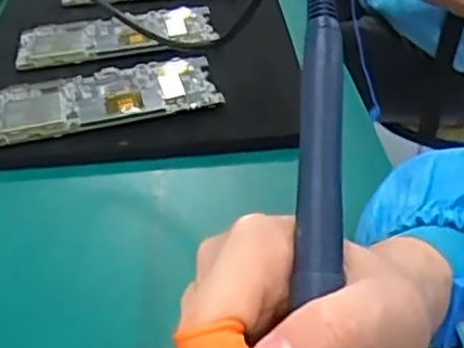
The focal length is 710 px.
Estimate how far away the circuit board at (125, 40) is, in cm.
57.3
